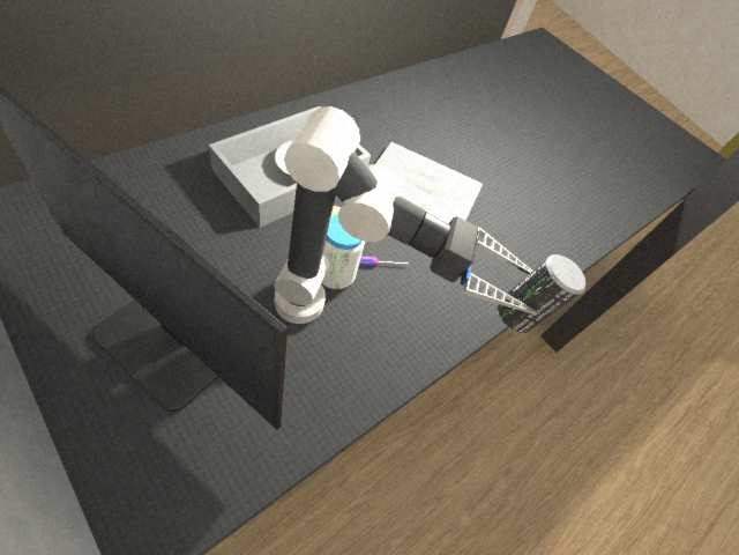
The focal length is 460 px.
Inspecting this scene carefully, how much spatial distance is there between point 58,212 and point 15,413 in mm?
314

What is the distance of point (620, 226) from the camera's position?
1.217 m

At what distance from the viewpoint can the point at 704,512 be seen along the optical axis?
176.1 centimetres

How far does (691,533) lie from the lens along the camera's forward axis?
1708 millimetres

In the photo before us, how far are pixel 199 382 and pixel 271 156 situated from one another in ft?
1.909

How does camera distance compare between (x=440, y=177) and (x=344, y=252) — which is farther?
(x=440, y=177)

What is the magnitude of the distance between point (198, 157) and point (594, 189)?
104.1cm

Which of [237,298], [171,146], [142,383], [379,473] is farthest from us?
[379,473]

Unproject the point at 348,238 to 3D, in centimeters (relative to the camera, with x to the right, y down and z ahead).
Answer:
(-3.9, -7.0, 84.1)

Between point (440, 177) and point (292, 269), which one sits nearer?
point (292, 269)

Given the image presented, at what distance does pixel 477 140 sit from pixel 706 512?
166.8 cm

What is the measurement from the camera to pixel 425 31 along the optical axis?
1.627 meters

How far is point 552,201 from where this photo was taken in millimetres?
1222

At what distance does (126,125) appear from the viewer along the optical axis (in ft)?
3.907

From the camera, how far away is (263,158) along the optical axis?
3.667 ft

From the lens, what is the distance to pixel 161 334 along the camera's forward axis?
82.3 cm

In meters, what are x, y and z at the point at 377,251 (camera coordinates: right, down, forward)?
(0.017, -0.057, 1.026)
